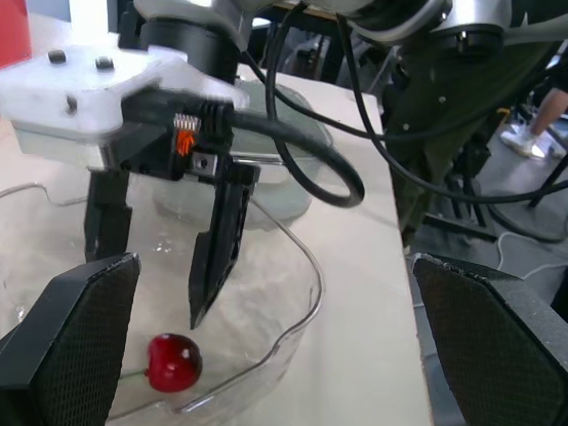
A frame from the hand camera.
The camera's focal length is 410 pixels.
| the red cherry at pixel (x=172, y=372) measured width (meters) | 0.028 |
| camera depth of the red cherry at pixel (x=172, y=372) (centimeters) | 21.2 |
